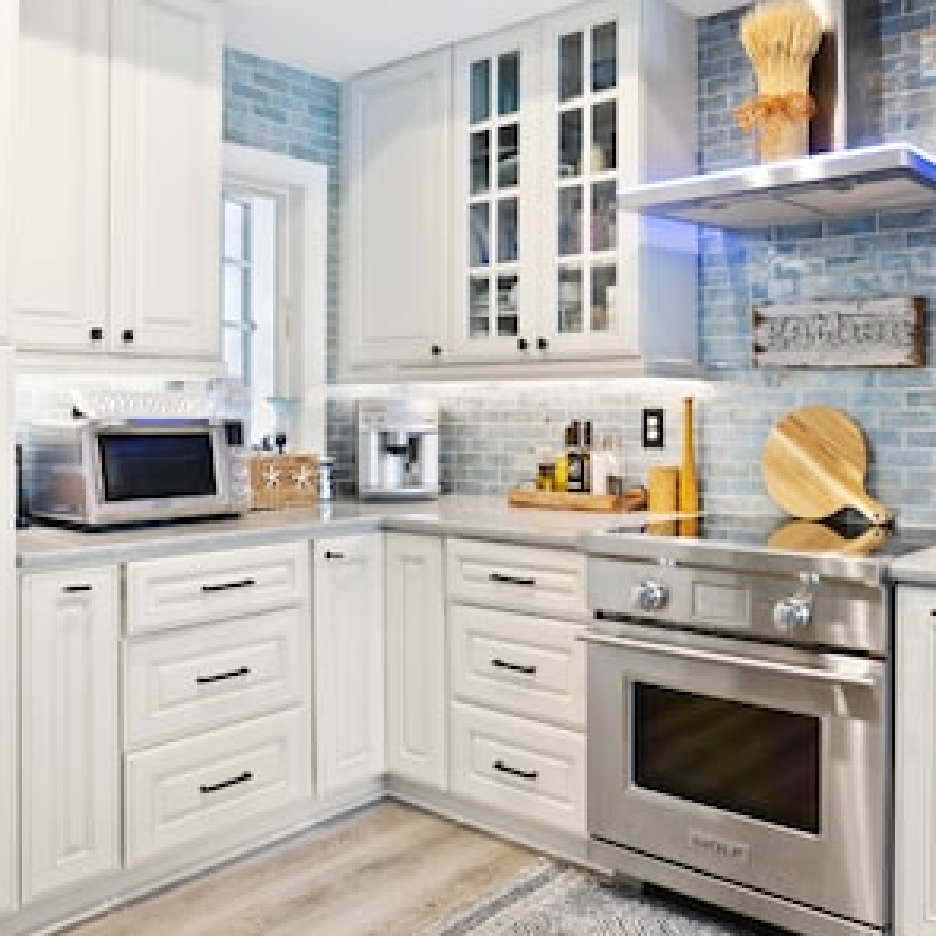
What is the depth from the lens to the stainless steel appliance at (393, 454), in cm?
369.3
